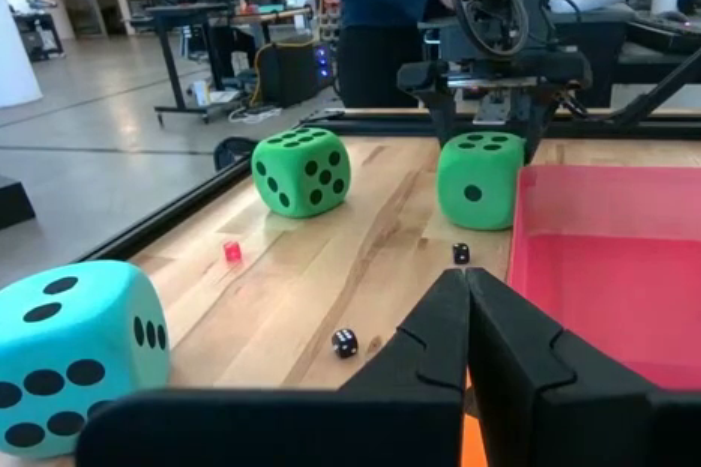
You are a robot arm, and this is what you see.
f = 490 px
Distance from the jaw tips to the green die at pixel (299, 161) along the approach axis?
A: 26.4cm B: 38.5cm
B
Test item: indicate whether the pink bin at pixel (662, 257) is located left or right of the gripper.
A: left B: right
B
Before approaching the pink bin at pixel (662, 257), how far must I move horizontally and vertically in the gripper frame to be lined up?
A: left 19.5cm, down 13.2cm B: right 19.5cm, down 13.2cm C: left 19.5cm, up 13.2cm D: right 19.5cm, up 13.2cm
B
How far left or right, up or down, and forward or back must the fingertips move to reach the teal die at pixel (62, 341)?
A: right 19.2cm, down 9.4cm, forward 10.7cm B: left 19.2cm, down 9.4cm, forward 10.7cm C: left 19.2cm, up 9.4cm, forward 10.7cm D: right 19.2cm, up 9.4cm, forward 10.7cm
B
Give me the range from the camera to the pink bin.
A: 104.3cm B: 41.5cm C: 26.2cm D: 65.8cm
B
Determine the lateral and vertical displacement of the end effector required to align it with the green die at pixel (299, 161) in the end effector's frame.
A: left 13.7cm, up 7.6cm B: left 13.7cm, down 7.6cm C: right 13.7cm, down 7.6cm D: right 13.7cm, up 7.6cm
B
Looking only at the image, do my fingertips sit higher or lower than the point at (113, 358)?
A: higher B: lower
A
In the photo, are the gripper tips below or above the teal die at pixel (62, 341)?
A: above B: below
A
